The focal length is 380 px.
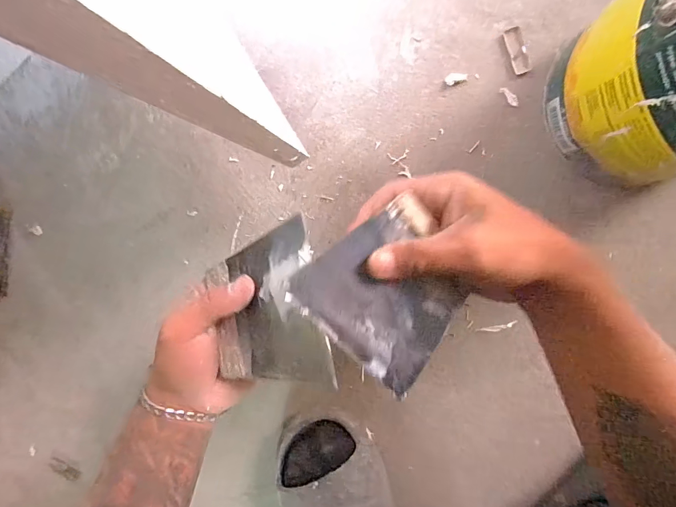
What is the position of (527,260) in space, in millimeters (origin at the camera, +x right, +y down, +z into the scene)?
(110, 4, 222)

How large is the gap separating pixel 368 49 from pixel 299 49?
0.072 m

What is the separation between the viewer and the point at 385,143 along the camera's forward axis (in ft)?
1.285

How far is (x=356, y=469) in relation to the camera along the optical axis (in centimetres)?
38.7

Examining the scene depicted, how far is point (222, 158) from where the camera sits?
415 millimetres

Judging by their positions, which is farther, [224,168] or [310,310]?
[224,168]

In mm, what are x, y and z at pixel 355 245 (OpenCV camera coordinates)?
(11, -5, 240)

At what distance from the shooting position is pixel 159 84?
0.128 metres

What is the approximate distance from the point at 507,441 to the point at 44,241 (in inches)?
22.92

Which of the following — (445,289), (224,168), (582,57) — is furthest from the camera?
(224,168)

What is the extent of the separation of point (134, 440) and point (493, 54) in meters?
0.455

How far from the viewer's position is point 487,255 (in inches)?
8.60

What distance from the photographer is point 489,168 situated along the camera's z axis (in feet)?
1.255

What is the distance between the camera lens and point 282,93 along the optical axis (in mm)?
403

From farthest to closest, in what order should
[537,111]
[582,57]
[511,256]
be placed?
[537,111] > [582,57] > [511,256]

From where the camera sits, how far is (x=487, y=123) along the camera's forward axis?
38.1 cm

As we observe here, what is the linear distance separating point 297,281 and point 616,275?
1.097ft

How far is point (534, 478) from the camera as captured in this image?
0.415 m

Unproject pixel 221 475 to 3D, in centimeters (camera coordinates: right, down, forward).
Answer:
(-13.4, 25.5, 43.9)

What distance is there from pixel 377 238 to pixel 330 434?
24.7 cm

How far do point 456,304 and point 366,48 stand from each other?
0.921 feet

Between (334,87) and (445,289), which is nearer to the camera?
(445,289)

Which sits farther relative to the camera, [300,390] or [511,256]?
[300,390]
